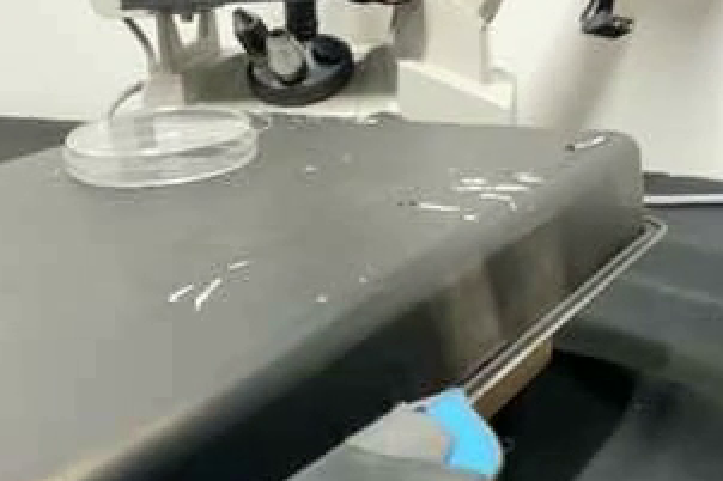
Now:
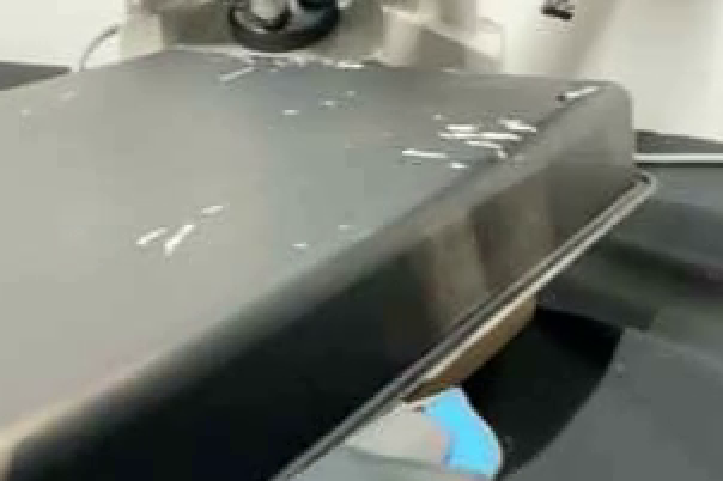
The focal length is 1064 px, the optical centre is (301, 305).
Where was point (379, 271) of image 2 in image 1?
[399, 321]
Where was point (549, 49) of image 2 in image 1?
[557, 99]
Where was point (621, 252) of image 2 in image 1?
[636, 295]
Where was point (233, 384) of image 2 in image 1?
[263, 432]
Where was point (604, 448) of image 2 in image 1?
out of view
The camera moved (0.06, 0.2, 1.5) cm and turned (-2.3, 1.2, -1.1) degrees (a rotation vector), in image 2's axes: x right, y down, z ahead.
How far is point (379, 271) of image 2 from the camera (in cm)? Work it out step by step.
In image 1: (399, 321)
Lens distortion: small
Without the rotation = (399, 321) rotated by (2.3, -1.2, 1.1) degrees = (377, 280)
Parallax in y = 280 − 271 = 9 px, too small to triangulate
Depth ≈ 29.1 cm
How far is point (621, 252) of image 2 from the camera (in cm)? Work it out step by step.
In image 1: (636, 295)
Lens distortion: small
Without the rotation = (636, 295) rotated by (2.3, -1.2, 1.1) degrees = (613, 259)
Parallax in x = 613 − 621 = -8 px, too small to triangulate
Depth ≈ 53.9 cm
